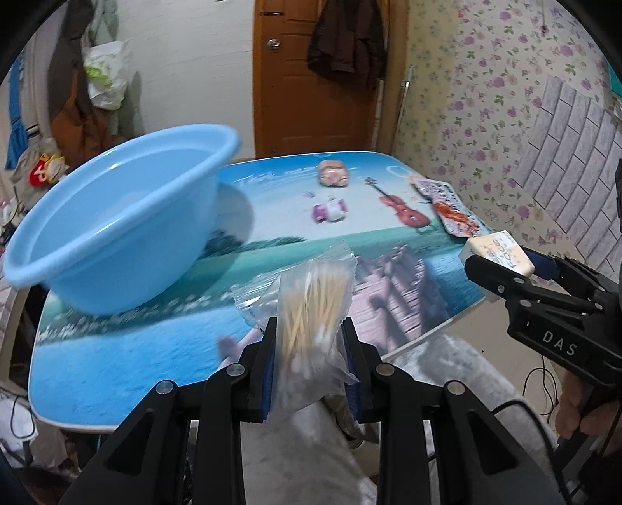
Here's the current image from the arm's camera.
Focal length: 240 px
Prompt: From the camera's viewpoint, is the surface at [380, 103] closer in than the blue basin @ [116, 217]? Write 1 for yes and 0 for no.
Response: 0

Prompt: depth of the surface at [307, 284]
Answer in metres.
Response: 0.125 m

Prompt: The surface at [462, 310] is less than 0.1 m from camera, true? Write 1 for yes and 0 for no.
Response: 0

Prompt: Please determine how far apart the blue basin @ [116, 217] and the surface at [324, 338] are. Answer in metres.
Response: 0.115 m

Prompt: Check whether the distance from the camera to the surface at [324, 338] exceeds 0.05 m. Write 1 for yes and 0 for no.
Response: 1

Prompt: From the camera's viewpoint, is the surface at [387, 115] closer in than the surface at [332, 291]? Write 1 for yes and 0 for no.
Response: 0

